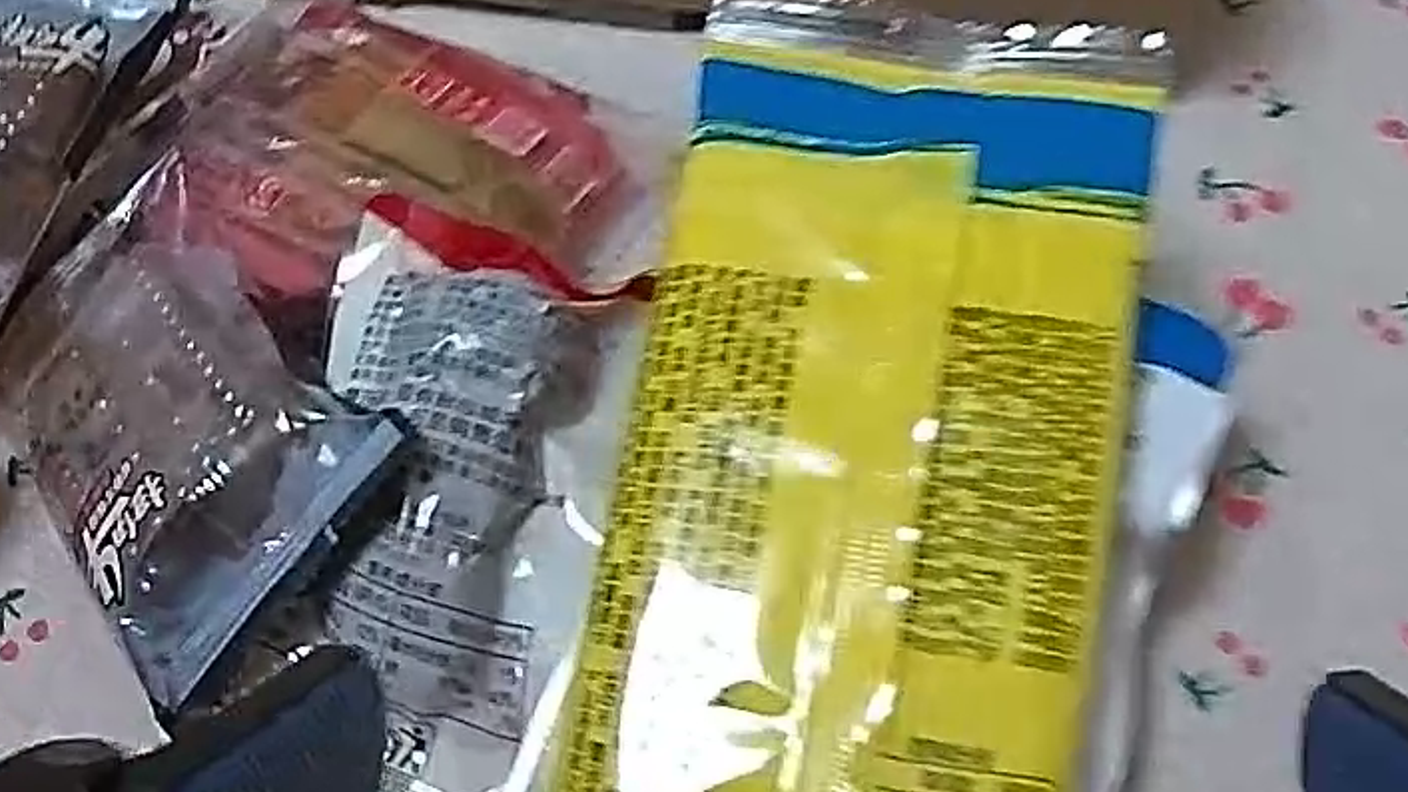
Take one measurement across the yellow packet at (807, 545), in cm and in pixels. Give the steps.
Actual size ≈ 6.3 cm
Edge pixels: (608, 522), (1103, 581)
Size in the image = √((1103 − 608)² + (581 − 522)²) = 499 px
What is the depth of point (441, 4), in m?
0.29
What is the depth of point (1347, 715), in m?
0.13
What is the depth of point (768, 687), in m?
0.18
